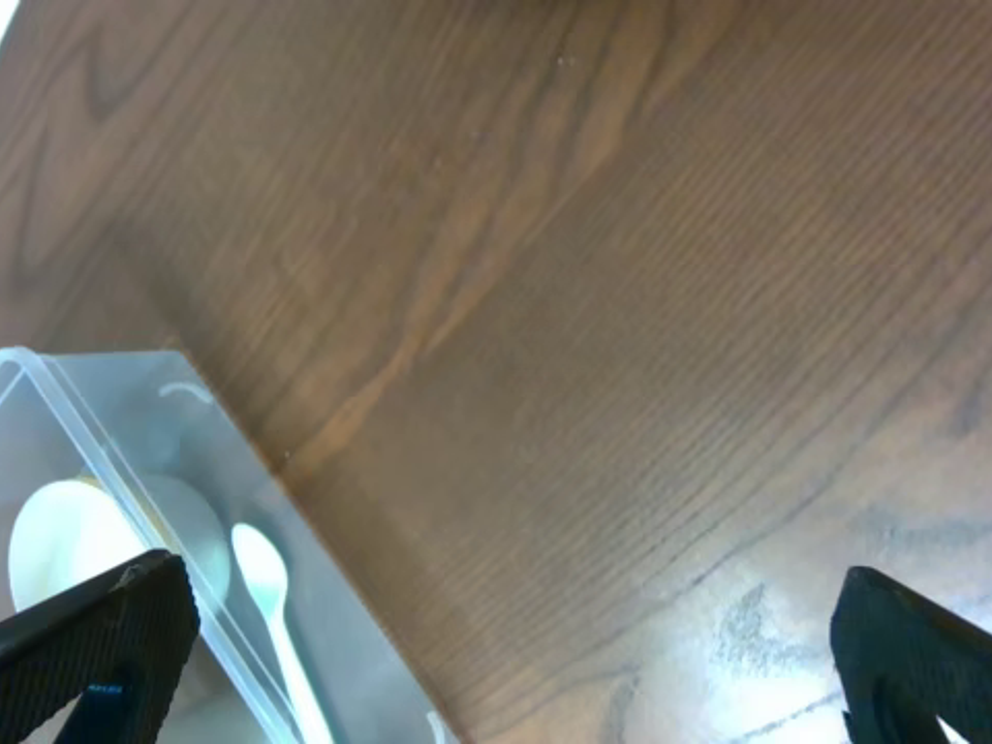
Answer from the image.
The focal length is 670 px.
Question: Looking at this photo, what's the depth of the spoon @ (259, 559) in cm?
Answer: about 39 cm

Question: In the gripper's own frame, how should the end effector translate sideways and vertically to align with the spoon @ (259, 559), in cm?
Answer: left by 14 cm and down by 19 cm

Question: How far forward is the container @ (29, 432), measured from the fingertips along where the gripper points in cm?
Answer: about 24 cm

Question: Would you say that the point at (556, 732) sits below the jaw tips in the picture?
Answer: yes

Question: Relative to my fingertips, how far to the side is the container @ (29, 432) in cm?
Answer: left by 26 cm

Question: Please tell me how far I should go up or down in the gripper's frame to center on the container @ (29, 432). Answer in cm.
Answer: down by 11 cm

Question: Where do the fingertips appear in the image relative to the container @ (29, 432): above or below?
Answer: below

